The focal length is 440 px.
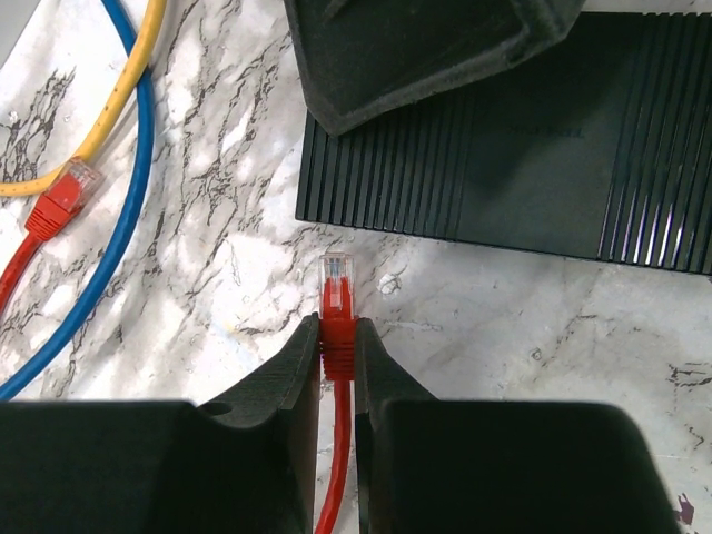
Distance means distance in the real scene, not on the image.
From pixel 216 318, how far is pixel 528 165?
130 millimetres

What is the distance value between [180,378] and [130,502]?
167 mm

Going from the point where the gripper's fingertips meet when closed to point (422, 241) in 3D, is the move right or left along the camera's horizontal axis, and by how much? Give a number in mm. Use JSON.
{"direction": "right", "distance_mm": 29}

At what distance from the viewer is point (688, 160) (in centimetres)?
11.2

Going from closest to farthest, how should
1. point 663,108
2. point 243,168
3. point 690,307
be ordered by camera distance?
point 663,108 < point 690,307 < point 243,168

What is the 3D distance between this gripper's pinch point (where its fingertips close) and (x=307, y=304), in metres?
0.024

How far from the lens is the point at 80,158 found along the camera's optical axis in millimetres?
177

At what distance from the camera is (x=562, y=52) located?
116mm

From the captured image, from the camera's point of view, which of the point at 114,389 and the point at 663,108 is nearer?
the point at 663,108

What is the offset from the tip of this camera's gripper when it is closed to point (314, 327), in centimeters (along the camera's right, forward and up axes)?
(-0.7, -1.6, 0.2)

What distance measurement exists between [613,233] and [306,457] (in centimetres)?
9.9

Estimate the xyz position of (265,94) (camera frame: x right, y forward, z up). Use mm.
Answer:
(-36, 165, 68)

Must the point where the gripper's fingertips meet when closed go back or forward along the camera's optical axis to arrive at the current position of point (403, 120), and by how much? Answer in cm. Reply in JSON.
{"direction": "back", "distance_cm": 2.1}

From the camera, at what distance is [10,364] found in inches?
8.14

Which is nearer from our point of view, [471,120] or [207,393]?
[471,120]

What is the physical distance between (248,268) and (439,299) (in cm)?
7.5

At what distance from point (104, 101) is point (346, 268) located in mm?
130

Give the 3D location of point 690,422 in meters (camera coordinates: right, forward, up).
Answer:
(0.107, 0.140, -0.048)

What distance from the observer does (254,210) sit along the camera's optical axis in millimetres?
170

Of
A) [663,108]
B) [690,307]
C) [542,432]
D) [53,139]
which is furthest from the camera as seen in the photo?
[53,139]

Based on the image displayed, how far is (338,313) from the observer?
0.482ft

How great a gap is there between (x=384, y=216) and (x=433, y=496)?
10.8 centimetres

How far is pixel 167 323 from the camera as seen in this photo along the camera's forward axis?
18.4cm

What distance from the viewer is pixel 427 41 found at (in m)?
0.082

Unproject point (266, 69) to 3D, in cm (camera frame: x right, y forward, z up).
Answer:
(-3.5, 16.4, 7.7)

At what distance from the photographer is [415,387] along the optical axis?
87 mm
